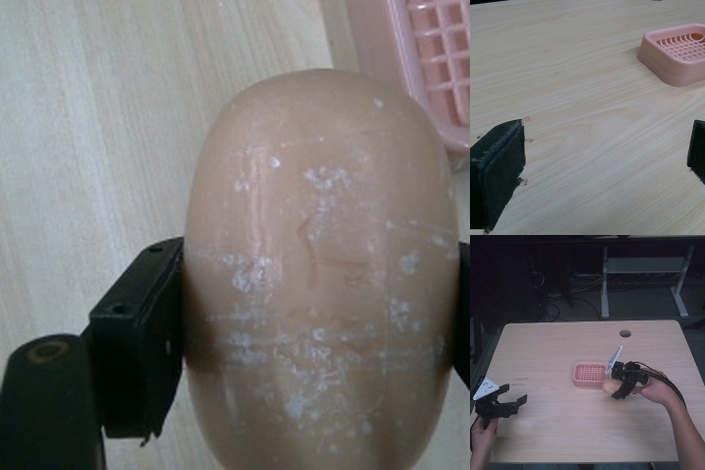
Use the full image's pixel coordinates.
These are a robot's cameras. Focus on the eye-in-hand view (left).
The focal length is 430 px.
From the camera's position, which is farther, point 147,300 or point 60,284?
point 60,284

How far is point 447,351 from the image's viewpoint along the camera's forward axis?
7.7 centimetres

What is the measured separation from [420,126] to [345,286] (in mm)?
33

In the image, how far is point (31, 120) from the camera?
16.8 centimetres

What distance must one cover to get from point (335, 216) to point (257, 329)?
23 millimetres

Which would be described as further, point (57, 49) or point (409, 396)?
point (57, 49)

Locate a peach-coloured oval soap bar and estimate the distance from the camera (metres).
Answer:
(320, 272), 0.068 metres

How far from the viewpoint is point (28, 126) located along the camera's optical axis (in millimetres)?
168

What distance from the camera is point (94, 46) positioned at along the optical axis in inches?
6.59

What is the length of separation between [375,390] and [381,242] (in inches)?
0.97

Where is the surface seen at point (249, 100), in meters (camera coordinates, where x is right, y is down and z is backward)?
(0.003, -0.024, -0.077)

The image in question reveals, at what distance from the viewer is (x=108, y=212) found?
0.17 metres

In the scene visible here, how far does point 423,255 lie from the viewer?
0.231 ft

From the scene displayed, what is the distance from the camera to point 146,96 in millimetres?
165

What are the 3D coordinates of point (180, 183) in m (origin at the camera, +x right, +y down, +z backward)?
(-0.020, -0.020, -0.163)

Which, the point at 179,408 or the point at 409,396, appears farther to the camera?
the point at 179,408

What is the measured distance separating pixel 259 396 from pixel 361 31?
0.14 meters

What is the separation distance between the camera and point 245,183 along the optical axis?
72 mm
